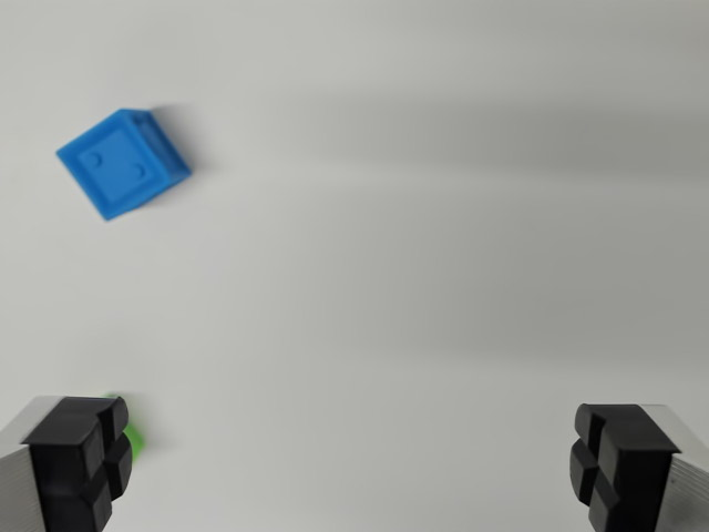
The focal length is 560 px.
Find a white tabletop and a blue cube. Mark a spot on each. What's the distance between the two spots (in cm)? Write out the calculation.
White tabletop: pixel (421, 277), depth ≈ 43.7 cm
Blue cube: pixel (122, 162), depth ≈ 36.7 cm
Gap across the image ≈ 21.6 cm
Depth gap = 43.7 - 36.7 = 7.0 cm
Total distance = √(gap across the image² + depth gap²) = √(21.6² + 7.0²) = 22.7 cm
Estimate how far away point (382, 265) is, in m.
0.435
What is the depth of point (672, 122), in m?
0.415
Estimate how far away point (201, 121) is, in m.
0.410
